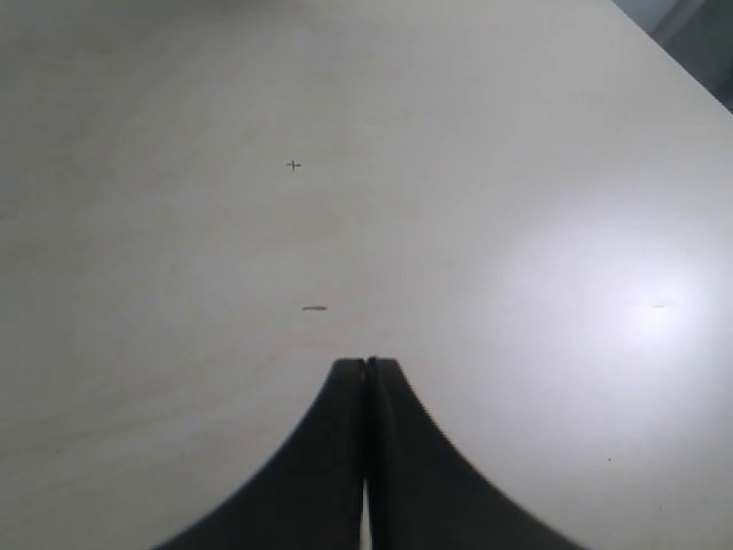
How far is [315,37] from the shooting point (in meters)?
0.458

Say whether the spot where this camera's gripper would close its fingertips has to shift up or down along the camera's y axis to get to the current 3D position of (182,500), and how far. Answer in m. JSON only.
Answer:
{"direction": "down", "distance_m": 0.062}

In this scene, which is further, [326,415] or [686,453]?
[686,453]

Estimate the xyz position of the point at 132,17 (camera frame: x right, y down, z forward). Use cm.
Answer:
(-15.4, -15.4, 37.7)

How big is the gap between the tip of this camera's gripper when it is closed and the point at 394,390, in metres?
0.021

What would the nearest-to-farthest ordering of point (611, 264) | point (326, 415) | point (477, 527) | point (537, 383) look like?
point (477, 527) < point (326, 415) < point (537, 383) < point (611, 264)

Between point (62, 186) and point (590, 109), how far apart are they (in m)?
0.513

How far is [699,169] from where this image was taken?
615 mm

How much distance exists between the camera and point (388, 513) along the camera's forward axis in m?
0.069

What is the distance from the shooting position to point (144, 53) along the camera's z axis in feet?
1.182

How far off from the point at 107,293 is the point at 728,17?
2041mm

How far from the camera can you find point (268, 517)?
0.064 metres

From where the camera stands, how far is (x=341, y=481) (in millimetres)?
73

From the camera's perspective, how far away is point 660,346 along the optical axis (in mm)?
394

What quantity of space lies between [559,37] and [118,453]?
66.5 cm

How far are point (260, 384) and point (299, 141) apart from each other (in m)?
0.175

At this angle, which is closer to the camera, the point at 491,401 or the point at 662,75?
the point at 491,401

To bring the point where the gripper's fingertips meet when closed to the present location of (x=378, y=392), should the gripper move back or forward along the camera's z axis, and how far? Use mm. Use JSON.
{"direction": "back", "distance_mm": 21}

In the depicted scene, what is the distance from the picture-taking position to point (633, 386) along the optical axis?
0.357 m

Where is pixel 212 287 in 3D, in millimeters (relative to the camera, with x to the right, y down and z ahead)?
(-74, 18, 275)

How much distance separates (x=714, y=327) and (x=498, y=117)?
241mm

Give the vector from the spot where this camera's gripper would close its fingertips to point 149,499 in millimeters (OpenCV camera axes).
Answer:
(-81, 60, 90)

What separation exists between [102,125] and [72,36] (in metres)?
0.077

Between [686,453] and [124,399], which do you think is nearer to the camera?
[124,399]

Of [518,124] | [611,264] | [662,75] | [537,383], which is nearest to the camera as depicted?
[537,383]

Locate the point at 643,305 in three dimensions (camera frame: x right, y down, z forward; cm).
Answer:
(20.4, 4.1, 41.6)

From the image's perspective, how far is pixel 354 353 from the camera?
0.937ft
